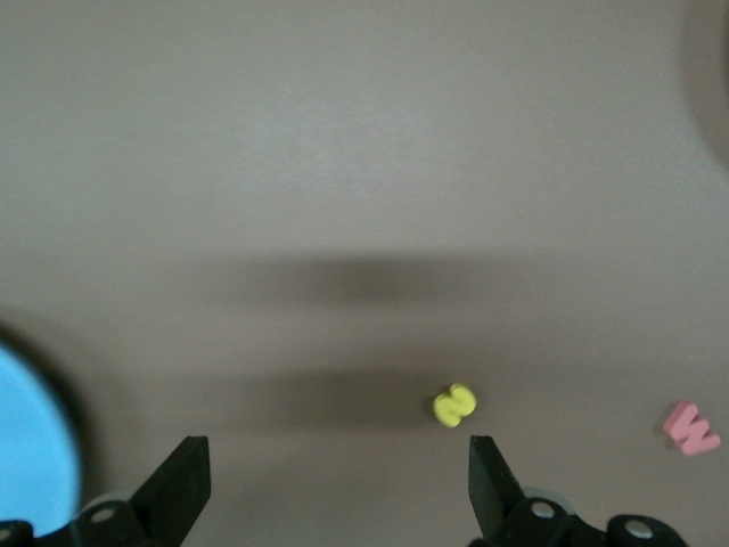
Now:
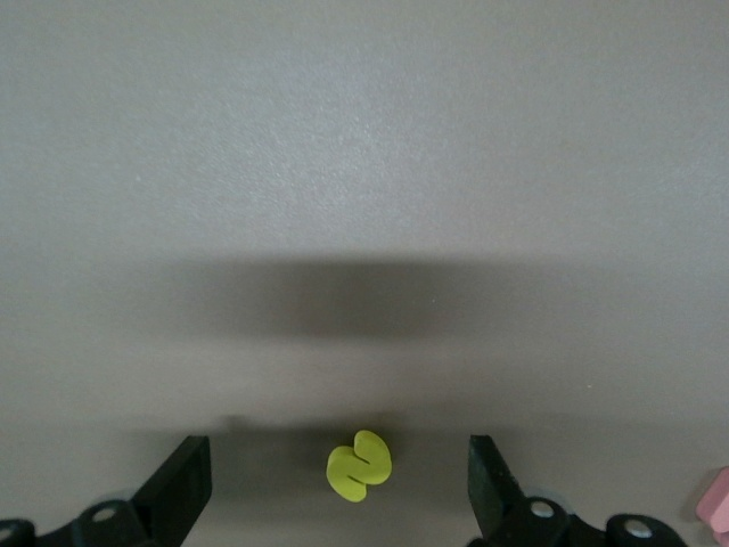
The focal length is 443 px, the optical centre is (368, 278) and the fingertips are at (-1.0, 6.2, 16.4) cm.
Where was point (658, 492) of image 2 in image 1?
[638, 418]
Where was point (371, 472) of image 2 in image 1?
[462, 409]
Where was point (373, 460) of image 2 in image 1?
[463, 401]
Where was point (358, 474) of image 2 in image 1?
[454, 410]
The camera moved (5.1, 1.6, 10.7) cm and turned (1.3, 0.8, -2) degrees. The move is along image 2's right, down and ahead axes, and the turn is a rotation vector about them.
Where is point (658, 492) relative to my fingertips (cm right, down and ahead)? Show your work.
Same point in image 1: (638, 418)
Lens distortion: small
Corrected for the turn = (638, 418) rotated by (-1.3, -0.8, 2) degrees = (626, 437)
Disparity in y = 437 − 492 = -55 px
Pixels from centre = 437 − 278 = 159 px
Depth = (focal length × move down − pixels from centre × move ahead) ÷ disparity = (443 × 1.6 − 159 × 10.7) ÷ (-55) = (708.8 − 1701.3) ÷ (-55) = -992.5 ÷ (-55) = 18.0 cm
Right of the camera ≈ 12.0 cm
Down from the camera ≈ 8.8 cm
Offset = (right, down, depth) − fingertips = (12.0, 8.8, 18.0) − (-1.0, 6.2, 16.4) = (13.0, 2.6, 1.6) cm
Between the fingers? no
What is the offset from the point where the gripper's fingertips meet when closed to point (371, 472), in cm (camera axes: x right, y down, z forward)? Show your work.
Same point in image 1: (462, 409)
Lens distortion: small
Corrected for the turn = (462, 409) rotated by (-1.3, -0.8, 2) degrees = (451, 423)
Disparity in x = 451 − 371 = 80 px
Pixels from centre = 451 − 368 = 83 px
Depth = (focal length × move right − pixels from centre × move ahead) ÷ disparity = (443 × 5.1 − 83 × 10.7) ÷ 80 = (2259.3 − 888.1) ÷ 80 = 1371.2 ÷ 80 = 17.1 cm
Right of the camera = (x − centre x) × depth ÷ focal length = (371 − 368) × 17.1 ÷ 443 = 0.1 cm
Down from the camera = (y − centre y) × depth ÷ focal length = (472 − 278) × 17.1 ÷ 443 = 7.5 cm
Offset = (right, down, depth) − fingertips = (0.1, 7.5, 17.1) − (-1.0, 6.2, 16.4) = (1.1, 1.3, 0.7) cm
Between the fingers? maybe
